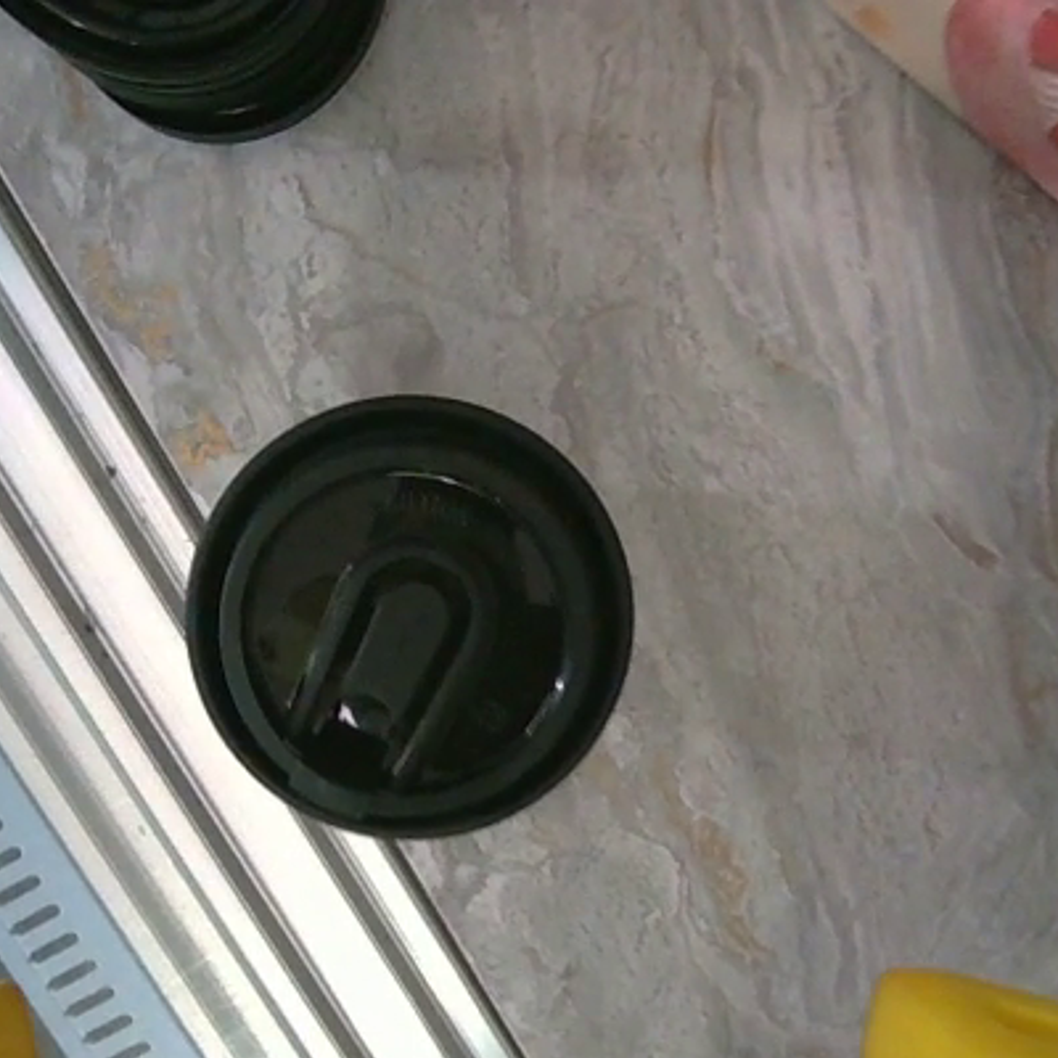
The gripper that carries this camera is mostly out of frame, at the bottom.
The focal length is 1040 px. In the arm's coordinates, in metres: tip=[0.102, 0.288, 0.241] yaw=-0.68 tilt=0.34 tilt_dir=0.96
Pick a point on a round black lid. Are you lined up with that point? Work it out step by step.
Round black lid: at (411, 583)
Where the gripper would land: (460, 764)
Gap right in the picture ≈ -0.008 m
Gap up in the picture ≈ 0.034 m
Picture right, in the arm's axes = (cos(yaw), sin(yaw)) = (cos(-0.68), sin(-0.68)) = (0.778, -0.629)
Picture up, in the arm's axes = (-sin(yaw), cos(yaw)) = (0.629, 0.778)
Move = gap right * picture right + gap up * picture up = -0.008 * (0.778, -0.629) + 0.034 * (0.629, 0.778) = (0.015, 0.031) m
New position = tip + move = (0.102, 0.288) + (0.015, 0.031) = (0.117, 0.319) m
Length of the move = sqrt(0.015^2 + 0.031^2) = 0.034 m
Lined up (within 0.02 m)? 0.034 >= 0.02, so no
